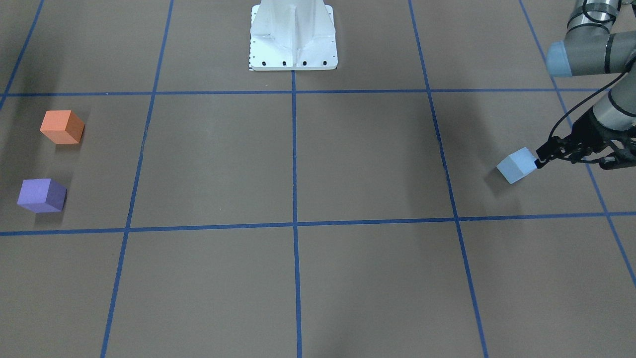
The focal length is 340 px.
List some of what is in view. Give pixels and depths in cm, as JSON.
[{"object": "orange foam block", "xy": [61, 127], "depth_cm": 84.4}, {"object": "purple foam block", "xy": [40, 196], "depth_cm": 77.2}]
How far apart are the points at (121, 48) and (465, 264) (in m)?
1.133
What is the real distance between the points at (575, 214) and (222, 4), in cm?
120.9
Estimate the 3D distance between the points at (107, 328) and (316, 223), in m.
0.501
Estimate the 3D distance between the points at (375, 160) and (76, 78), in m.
0.878
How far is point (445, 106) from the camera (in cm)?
100.8
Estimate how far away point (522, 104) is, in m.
1.020
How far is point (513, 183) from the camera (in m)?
0.905
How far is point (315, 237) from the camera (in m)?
0.820
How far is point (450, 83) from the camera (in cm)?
103.6
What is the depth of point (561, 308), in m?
0.782
